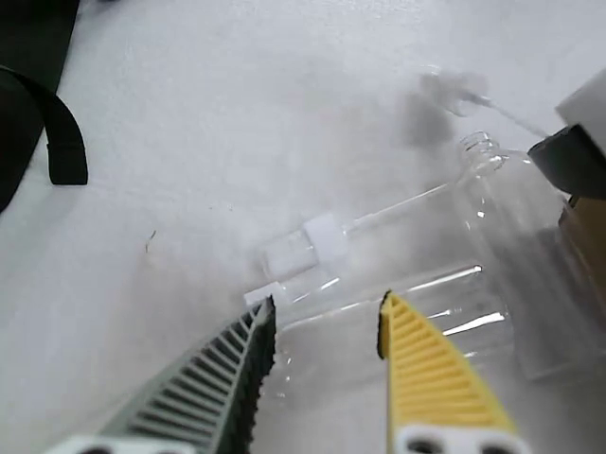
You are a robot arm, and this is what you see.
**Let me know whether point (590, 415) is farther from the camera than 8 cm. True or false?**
true

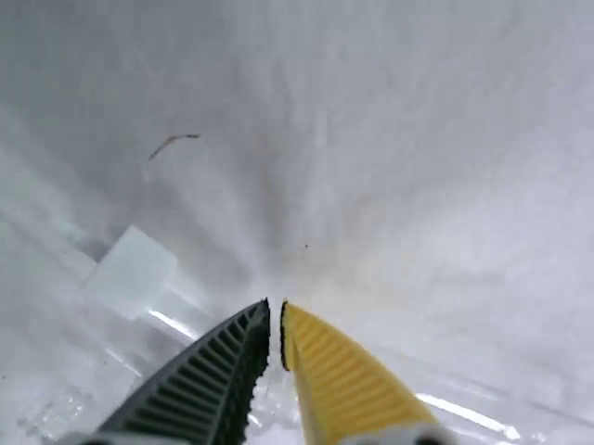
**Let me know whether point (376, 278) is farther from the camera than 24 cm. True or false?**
false

